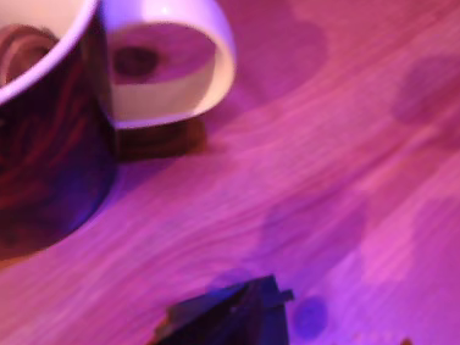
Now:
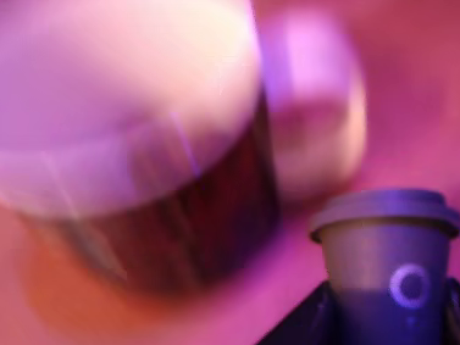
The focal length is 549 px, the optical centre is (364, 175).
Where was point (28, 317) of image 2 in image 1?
out of view
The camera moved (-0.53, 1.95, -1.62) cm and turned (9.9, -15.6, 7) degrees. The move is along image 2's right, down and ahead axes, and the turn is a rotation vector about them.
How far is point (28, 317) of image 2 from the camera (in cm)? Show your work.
In image 1: out of view, so can't triangulate
Depth ≈ 18.5 cm
